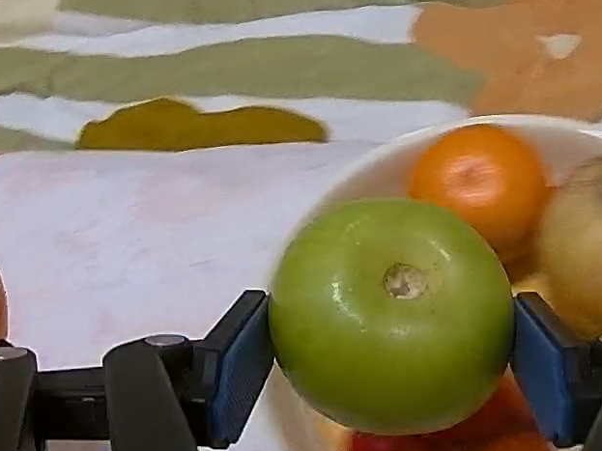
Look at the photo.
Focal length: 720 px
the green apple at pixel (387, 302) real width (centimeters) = 4.4
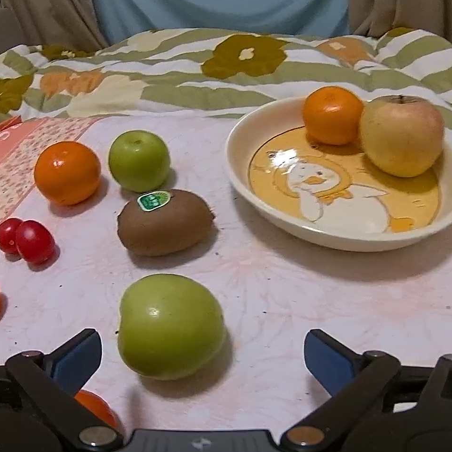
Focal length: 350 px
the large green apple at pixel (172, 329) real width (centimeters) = 5.2
